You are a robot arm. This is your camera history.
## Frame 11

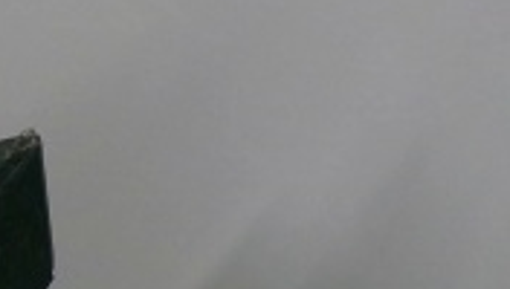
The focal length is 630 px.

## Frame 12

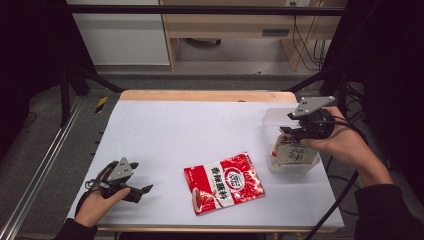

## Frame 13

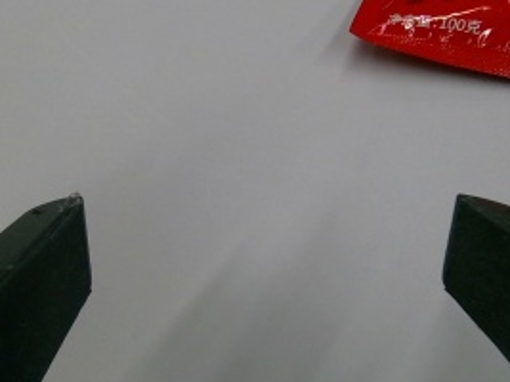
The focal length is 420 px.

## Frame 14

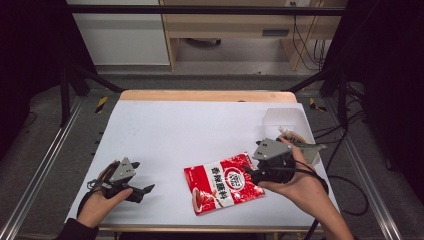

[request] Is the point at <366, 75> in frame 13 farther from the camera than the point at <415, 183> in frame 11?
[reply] yes
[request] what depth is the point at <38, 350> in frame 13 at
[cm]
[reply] about 7.1 centimeters
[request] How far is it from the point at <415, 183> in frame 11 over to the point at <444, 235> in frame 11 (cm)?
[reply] about 1.4 centimeters
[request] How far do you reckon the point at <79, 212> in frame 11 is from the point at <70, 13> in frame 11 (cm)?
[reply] about 6.8 centimeters
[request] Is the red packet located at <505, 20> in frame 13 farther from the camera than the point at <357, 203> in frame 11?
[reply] yes
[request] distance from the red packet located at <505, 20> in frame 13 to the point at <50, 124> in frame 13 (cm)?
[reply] about 20.4 centimeters
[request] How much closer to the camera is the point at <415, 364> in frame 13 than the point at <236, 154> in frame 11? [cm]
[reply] 3.2 centimeters
